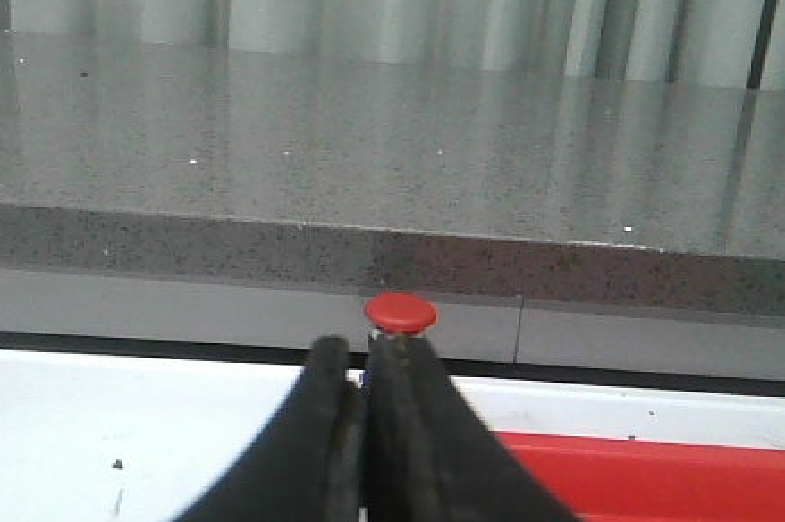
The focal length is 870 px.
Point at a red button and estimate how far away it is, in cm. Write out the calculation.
Position in the image: (396, 311)
Opposite edges: (365, 312), (435, 312)
Apparent span = 435 − 365 = 70 px
True span ≈ 3.7 cm
Depth = focal length × true span ÷ apparent span = 870 × 3.7 ÷ 70 = 46.0 cm
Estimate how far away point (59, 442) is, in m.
0.460
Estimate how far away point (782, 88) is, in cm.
109.0
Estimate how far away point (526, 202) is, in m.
0.594
